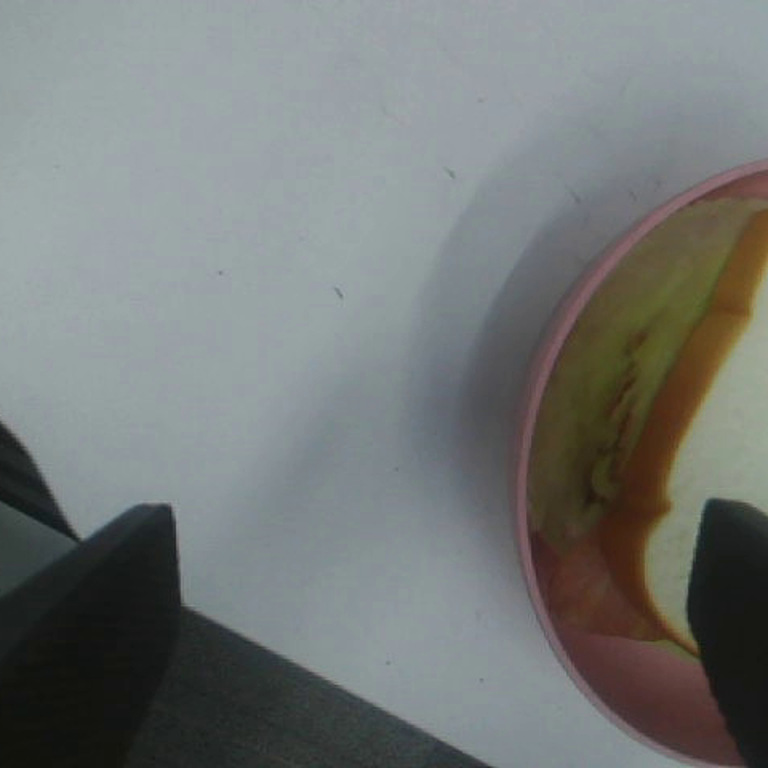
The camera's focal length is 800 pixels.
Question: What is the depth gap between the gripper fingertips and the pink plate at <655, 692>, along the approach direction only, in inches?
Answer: Estimated 4.8 in.

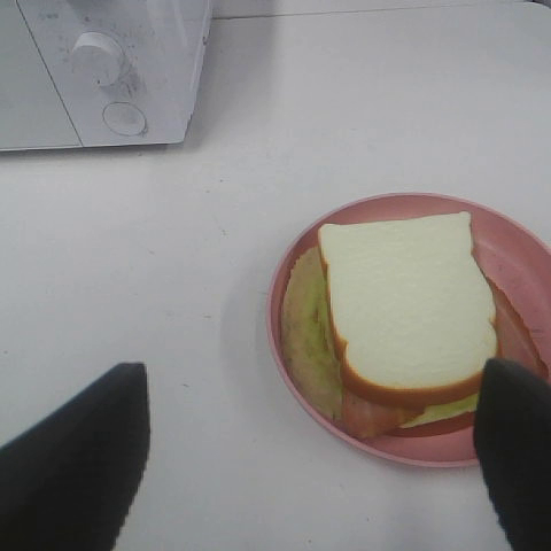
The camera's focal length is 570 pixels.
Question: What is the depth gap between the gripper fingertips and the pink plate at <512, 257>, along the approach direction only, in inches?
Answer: Estimated 11.5 in.

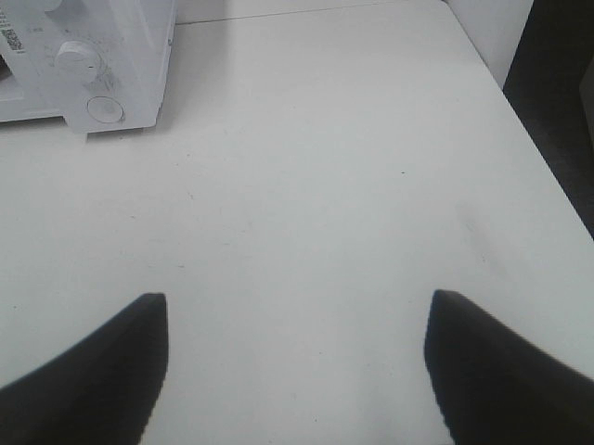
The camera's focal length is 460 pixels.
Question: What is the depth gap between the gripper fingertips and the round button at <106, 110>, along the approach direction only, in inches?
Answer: Estimated 15.8 in.

